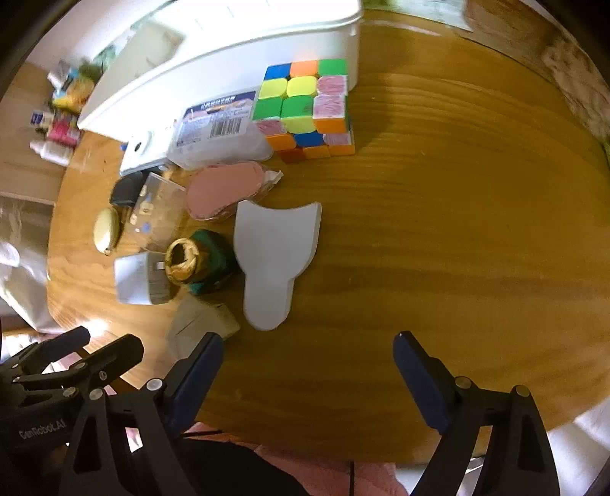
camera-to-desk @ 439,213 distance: 14.2 centimetres.
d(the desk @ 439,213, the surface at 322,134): 9.4 centimetres.
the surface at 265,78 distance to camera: 11.0 centimetres.
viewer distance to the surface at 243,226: 14.5 centimetres.
